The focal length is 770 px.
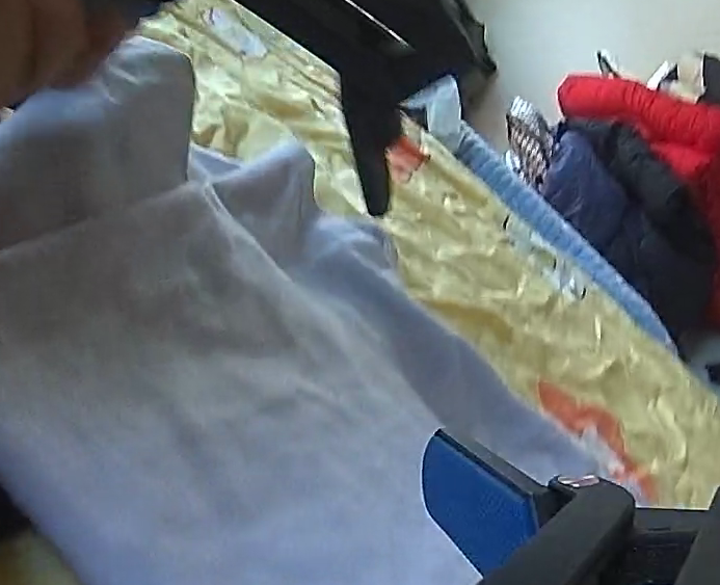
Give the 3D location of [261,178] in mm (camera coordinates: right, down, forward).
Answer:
(-40, -46, 310)

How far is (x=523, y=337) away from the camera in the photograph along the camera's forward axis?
1.468 ft

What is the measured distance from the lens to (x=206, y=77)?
41.6cm

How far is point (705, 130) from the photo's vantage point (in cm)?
151.0

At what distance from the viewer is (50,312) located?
0.544ft

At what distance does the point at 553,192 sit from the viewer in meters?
1.555

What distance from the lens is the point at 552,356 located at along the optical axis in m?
0.464

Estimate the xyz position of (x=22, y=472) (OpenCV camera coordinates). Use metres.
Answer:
(-0.062, 0.035, 0.133)

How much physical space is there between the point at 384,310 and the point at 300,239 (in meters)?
0.045

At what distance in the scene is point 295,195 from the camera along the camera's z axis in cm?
32.6

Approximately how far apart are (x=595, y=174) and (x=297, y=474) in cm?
150.6

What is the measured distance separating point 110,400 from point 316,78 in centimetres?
52.0

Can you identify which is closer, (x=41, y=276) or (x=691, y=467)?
(x=41, y=276)

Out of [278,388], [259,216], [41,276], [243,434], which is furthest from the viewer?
[259,216]

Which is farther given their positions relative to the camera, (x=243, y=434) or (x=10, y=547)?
(x=243, y=434)

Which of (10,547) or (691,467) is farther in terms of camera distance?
(691,467)

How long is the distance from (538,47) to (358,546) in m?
2.676

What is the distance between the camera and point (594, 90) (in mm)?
1794

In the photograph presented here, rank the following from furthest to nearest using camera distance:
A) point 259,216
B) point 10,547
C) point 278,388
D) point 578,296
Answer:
point 578,296 > point 259,216 > point 278,388 > point 10,547

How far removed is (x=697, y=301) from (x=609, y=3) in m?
1.350

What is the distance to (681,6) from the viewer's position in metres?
2.279

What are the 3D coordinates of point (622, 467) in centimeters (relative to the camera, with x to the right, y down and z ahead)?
(14.7, 9.6, 40.4)

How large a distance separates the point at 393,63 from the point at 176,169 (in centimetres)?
7.7
